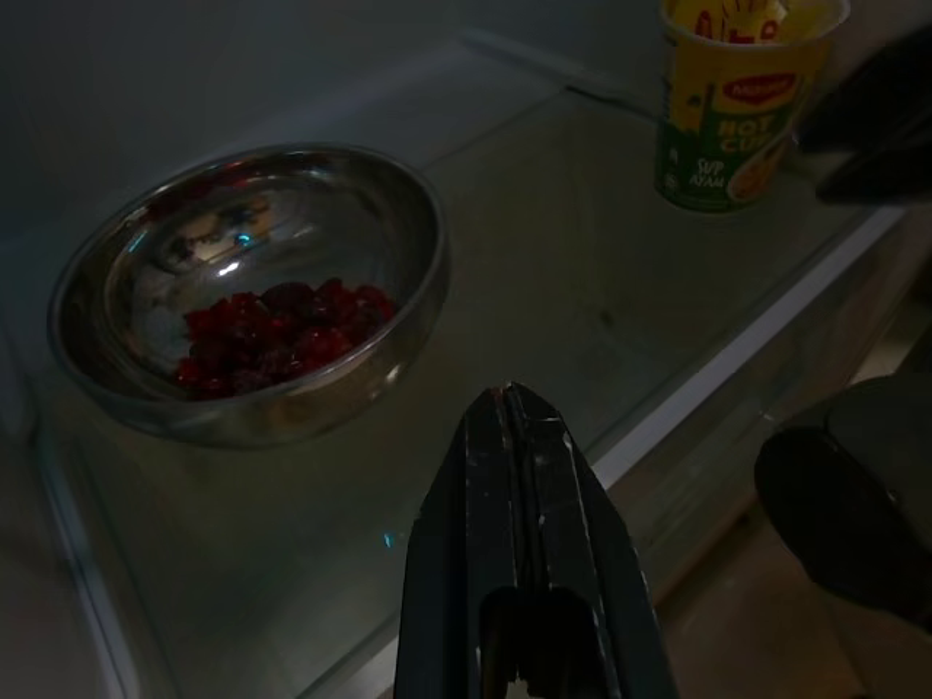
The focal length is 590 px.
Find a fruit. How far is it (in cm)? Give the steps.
Pixel: (254, 342)
Opposite edges: (176, 366), (384, 294)
Apparent span = √((384 − 176)² + (366 − 294)²) = 220 px
Real span ≈ 10.3 cm
Depth = focal length × real span / apparent span = 590 × 10.3 / 220 = 27.6 cm
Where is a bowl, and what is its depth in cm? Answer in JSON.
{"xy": [257, 219], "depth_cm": 30.3}
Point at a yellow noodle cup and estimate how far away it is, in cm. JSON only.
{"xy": [736, 98], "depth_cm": 28.7}
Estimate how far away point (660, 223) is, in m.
0.358
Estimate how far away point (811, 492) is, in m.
0.269
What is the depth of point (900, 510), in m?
0.229
